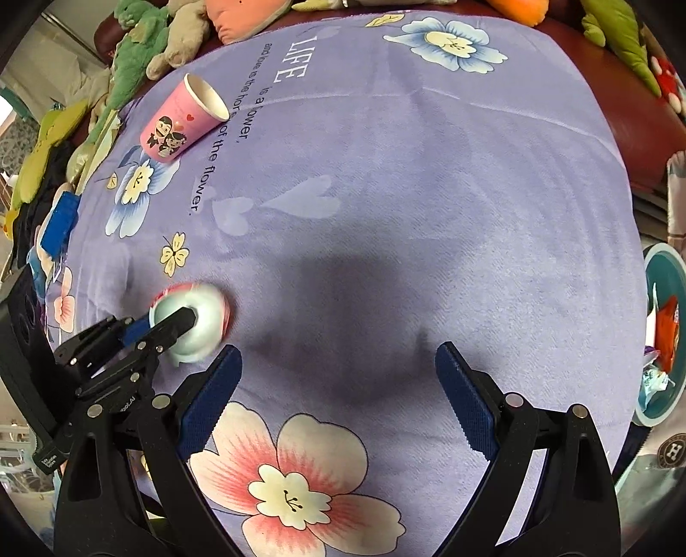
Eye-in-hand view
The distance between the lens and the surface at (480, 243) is 14.2 cm.
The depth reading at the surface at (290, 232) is 17.7 cm.
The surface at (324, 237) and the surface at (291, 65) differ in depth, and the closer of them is the surface at (324, 237).
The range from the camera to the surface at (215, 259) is 18.9 cm.
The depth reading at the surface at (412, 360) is 13.9 cm.
